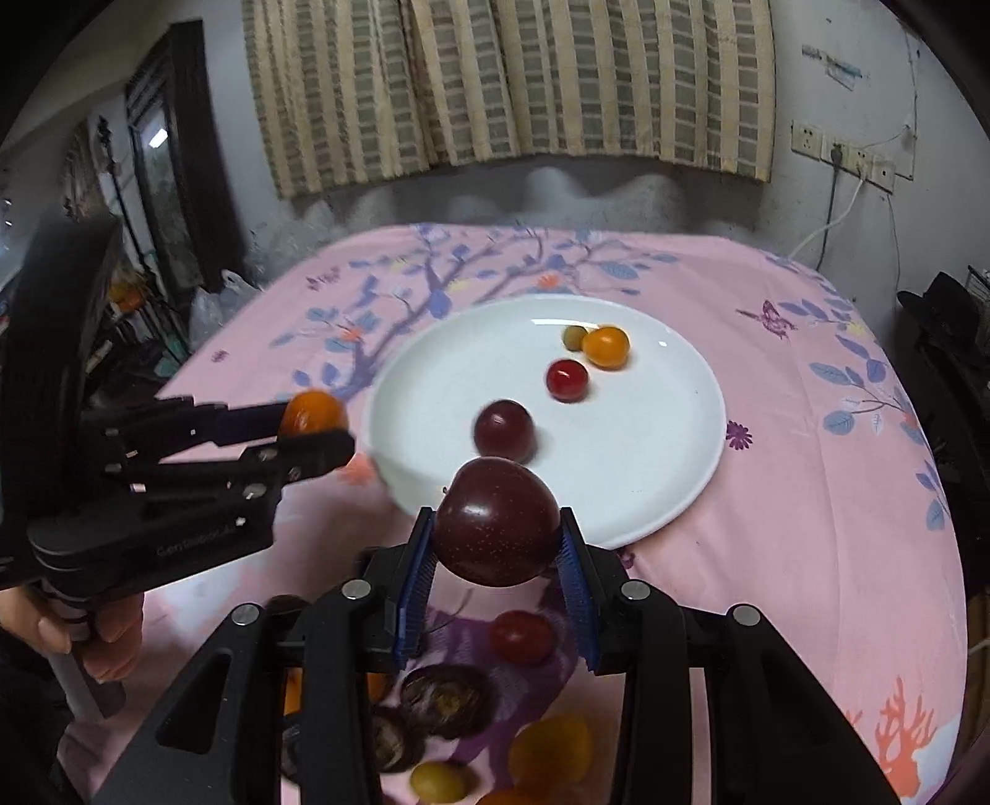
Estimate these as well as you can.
the dark plum seen at column 495, row 521 - width:
37 mm
real distance the dark plum seen at column 495, row 521 to the red tomato seen at column 521, row 636:
98 mm
farther object (the dark plum seen at column 495, row 521 | the plate seen at column 650, row 446):
The plate
the red tomato seen at column 521, row 636 depth value:
162 mm
